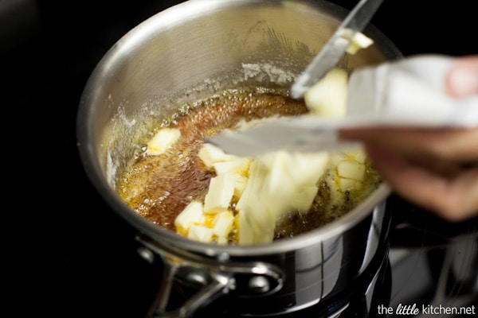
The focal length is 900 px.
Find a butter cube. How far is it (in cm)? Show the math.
Location: (219, 193)
Endpoints: (209, 212), (229, 174)
Size in the image = √((229 - 209)² + (212 - 174)²) = 43 px
Real size ≈ 2.8 cm
Depth = focal length × real size / size in the image = 900 × 2.8 / 43 = 58.6 cm
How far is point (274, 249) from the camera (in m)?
0.488
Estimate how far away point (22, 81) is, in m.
0.700
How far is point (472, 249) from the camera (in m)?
0.603
